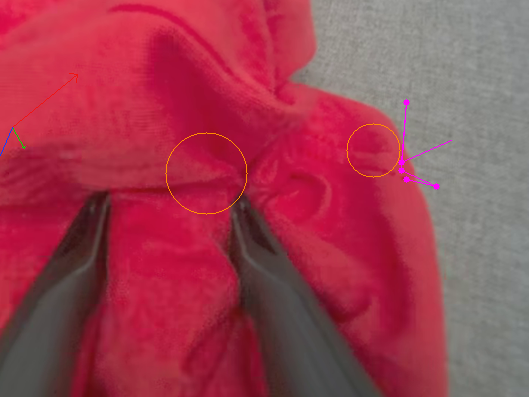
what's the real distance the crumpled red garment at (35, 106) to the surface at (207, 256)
around 5.4 centimeters
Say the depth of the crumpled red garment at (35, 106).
around 7.3 centimeters
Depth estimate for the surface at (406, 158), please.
around 11.1 centimeters
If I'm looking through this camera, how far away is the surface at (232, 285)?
around 9.1 centimeters
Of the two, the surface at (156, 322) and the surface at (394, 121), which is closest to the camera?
the surface at (156, 322)
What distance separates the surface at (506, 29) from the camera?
around 13.9 centimeters
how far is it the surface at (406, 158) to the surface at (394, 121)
around 1.6 centimeters
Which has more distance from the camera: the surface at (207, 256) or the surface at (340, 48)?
the surface at (340, 48)
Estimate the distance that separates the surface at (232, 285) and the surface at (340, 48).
around 9.0 centimeters
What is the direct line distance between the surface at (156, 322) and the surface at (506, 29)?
around 14.6 centimeters
